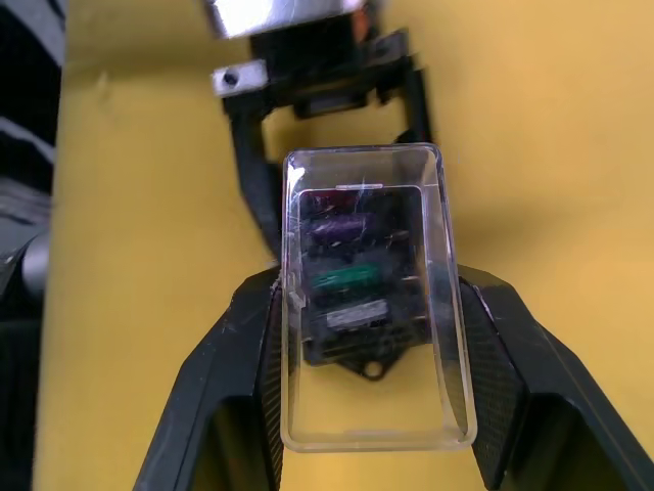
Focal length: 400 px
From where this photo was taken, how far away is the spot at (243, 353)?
~65 millimeters.
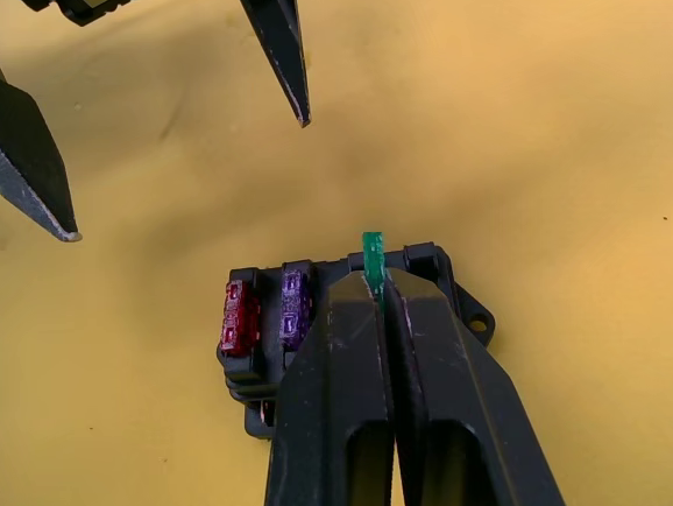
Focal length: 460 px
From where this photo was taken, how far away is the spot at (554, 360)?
~122 millimeters.
